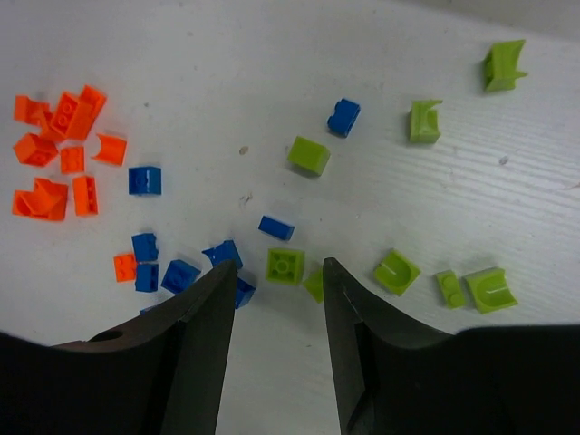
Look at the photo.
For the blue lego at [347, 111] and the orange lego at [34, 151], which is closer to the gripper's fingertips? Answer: The blue lego.
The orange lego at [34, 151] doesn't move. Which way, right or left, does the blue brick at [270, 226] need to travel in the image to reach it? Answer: Left.
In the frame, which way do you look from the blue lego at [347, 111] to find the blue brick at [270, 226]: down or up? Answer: Down.
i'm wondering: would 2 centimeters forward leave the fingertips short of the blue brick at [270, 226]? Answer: Yes.
